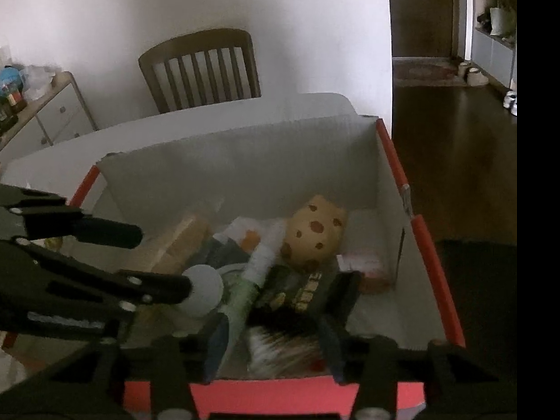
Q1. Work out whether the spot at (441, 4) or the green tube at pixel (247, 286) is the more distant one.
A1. The spot at (441, 4) is further away.

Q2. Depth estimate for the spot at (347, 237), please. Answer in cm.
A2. It's about 31.2cm away.

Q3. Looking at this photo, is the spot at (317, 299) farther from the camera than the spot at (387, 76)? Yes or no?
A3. no

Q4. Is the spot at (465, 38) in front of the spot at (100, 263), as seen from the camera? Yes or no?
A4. no

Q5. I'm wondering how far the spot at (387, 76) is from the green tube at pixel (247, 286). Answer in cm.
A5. approx 124.3cm

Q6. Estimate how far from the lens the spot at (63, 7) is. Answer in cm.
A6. About 99.1cm from the camera.

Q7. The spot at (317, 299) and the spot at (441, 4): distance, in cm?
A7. My estimate is 305.3cm.

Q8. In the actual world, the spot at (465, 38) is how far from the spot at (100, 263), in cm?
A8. It's about 307.0cm.

